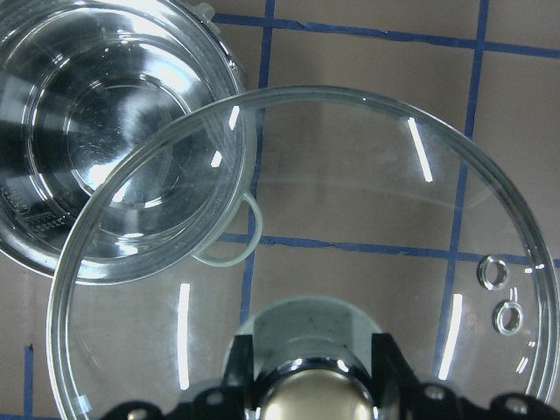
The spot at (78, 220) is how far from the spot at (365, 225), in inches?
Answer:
Looks like 13.3 inches.
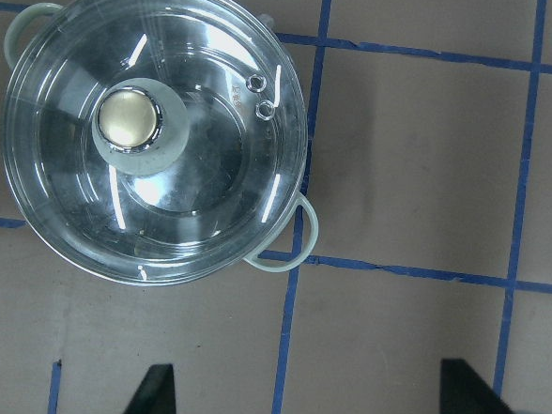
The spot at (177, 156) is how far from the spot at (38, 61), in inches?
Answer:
Looks like 5.7 inches.
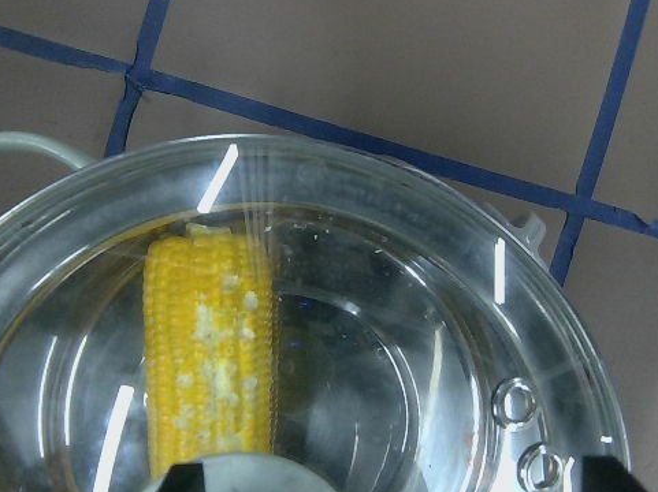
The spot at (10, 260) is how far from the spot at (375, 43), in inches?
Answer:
Looks like 8.2 inches.
